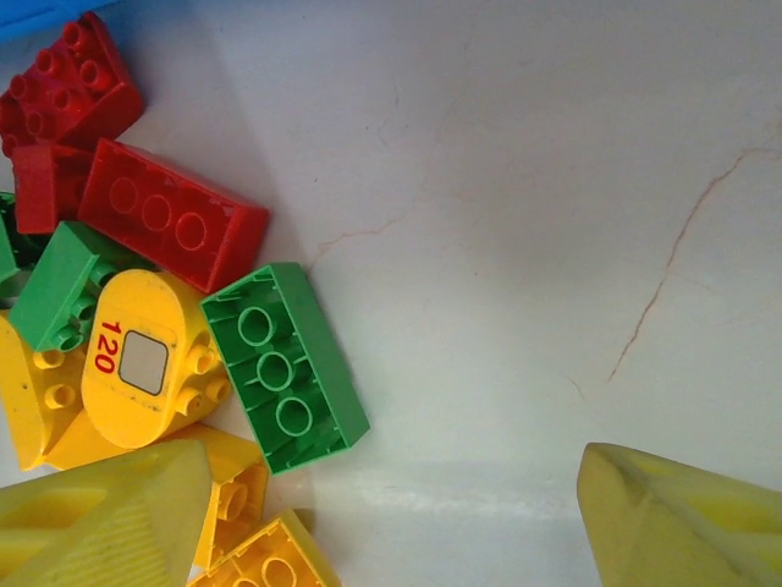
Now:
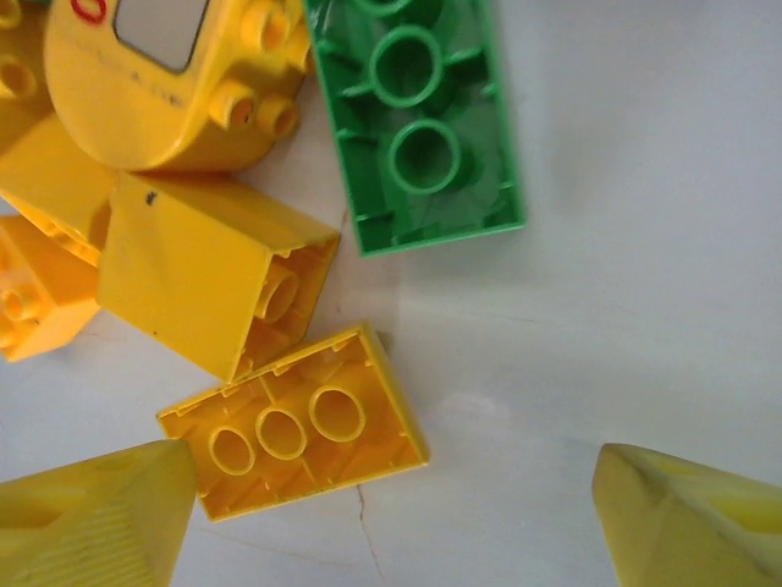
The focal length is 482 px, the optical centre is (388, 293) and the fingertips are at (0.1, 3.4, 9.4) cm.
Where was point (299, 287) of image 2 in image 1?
[250, 489]
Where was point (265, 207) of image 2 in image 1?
[220, 444]
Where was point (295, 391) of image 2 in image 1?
[257, 561]
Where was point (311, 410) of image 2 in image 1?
[263, 576]
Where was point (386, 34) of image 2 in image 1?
[261, 355]
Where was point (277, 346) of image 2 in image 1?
[241, 533]
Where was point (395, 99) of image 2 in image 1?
[271, 388]
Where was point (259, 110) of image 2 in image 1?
[207, 391]
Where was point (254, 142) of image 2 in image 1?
[208, 406]
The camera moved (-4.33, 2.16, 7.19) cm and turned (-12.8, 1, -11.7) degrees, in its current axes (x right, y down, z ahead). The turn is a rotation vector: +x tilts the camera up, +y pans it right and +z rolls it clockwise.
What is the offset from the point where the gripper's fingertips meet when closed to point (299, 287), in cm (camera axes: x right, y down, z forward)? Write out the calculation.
In image 1: (250, 489)
Lens distortion: small
Without the rotation = (250, 489) rotated by (12.8, -1, 11.7) degrees = (224, 343)
Parallax in x = 224 - 299 = -75 px
Pixels from centre = 224 - 388 = -164 px
Depth = (focal length * move right - pixels from centre * move ahead) / parallax = (482 * (-4.33) - (-164) * 7.19) / (-75) = (-2087.06 - (-1179.16)) / (-75) = -907.9 / (-75) = 12.1 cm
Right of the camera = (x - centre x) * depth / focal length = (299 - 388) * 12.1 / 482 = -2.2 cm
Down from the camera = (y - centre y) * depth / focal length = (287 - 293) * 12.1 / 482 = -0.2 cm
From the fingertips = (right, down, depth) - fingertips = (-2.2, -0.2, 12.1) - (0.1, 3.4, 9.4) = (-2.3, -3.6, 2.7) cm
Between the fingers? no
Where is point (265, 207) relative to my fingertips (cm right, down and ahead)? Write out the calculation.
In image 1: (220, 444)
Lens distortion: small
Without the rotation = (220, 444) rotated by (12.8, -1, 11.7) degrees = (201, 297)
Parallax in y = 297 - 207 = 90 px
Pixels from centre = 297 - 293 = 4 px
Depth = (focal length * move down - pixels from centre * move ahead) / parallax = (482 * 2.16 - 4 * 7.19) / 90 = (1041.12 - 28.76) / 90 = 1012.36 / 90 = 11.2 cm
Right of the camera = (x - centre x) * depth / focal length = (265 - 388) * 11.2 / 482 = -2.9 cm
Down from the camera = (y - centre y) * depth / focal length = (207 - 293) * 11.2 / 482 = -2.0 cm
From the fingertips = (right, down, depth) - fingertips = (-2.9, -2.0, 11.2) - (0.1, 3.4, 9.4) = (-3.0, -5.4, 1.8) cm
Between the fingers? no
